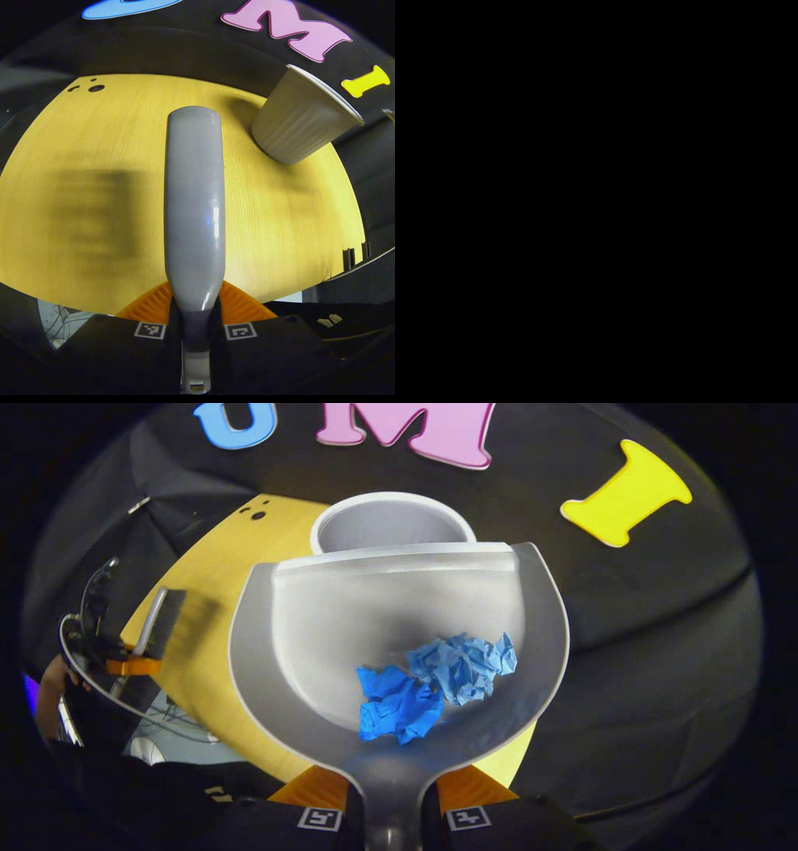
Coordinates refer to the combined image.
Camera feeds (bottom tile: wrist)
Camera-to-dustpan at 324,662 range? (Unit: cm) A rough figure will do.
16 centimeters
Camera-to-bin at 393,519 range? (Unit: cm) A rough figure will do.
39 centimeters
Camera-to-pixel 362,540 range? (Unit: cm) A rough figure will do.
42 centimeters
